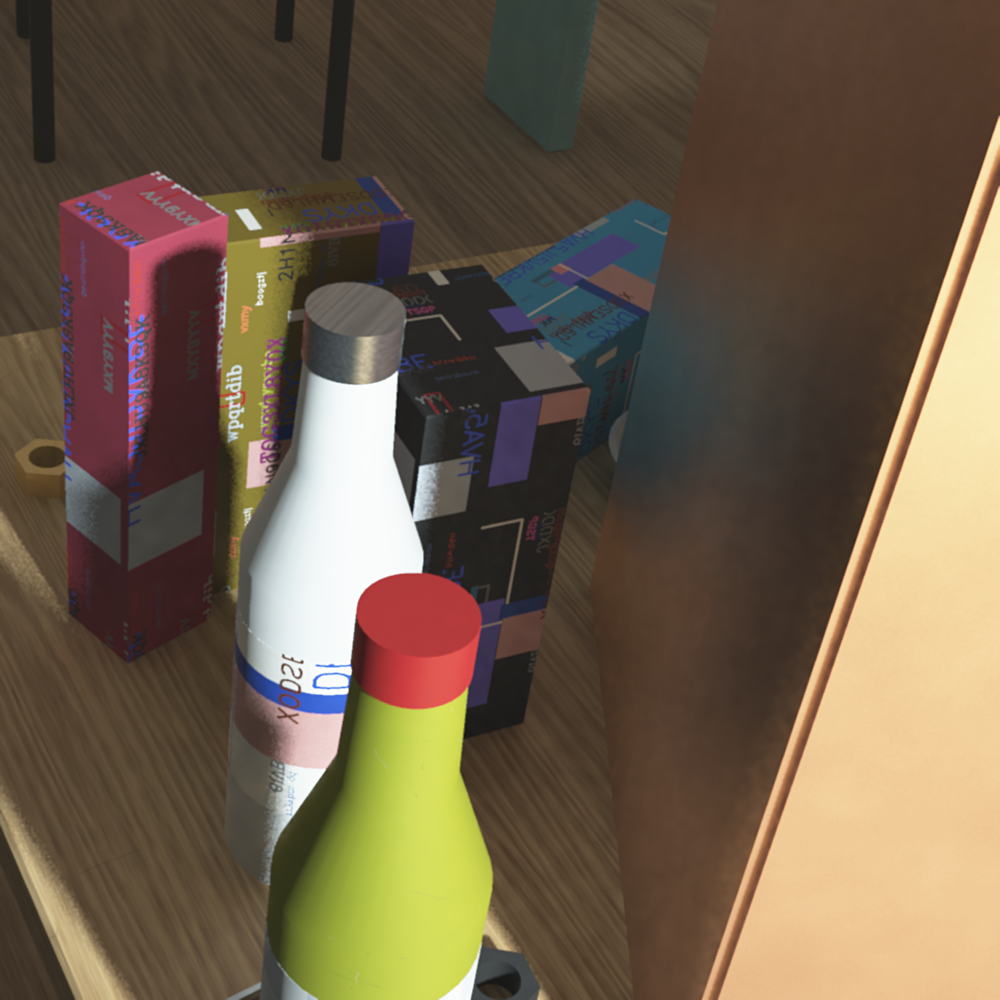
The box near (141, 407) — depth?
63.7 cm.
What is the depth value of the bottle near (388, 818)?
43.4 cm.
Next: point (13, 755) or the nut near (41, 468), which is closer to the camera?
Point (13, 755).
